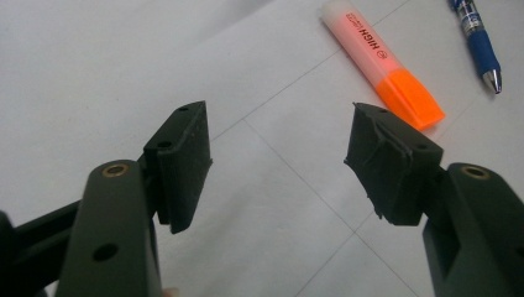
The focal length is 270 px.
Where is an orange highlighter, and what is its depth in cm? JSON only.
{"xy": [380, 60], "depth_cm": 17.9}
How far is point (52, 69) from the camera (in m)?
0.179
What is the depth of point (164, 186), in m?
0.080
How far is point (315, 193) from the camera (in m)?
0.150
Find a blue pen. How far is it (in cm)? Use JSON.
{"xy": [480, 42], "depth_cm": 19.7}
